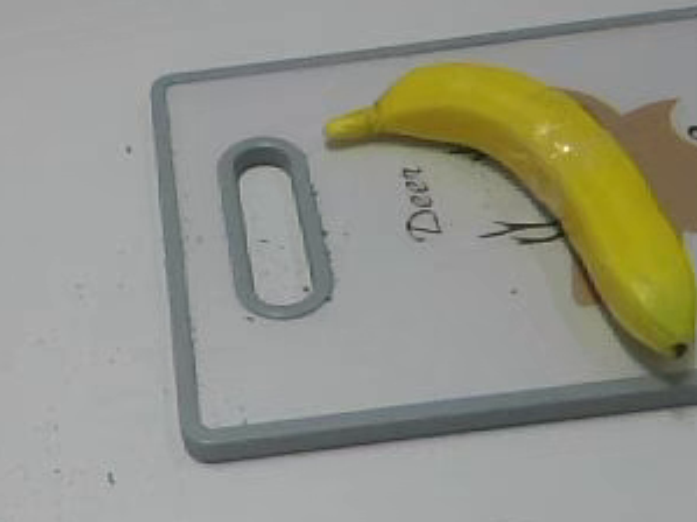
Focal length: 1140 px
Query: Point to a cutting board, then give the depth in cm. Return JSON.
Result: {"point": [231, 383], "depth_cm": 43}
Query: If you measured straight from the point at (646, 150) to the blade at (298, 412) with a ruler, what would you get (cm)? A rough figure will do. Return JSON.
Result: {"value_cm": null}
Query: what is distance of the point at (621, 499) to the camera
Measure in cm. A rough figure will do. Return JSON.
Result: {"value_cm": 40}
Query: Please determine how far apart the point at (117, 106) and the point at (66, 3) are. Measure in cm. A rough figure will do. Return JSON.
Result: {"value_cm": 10}
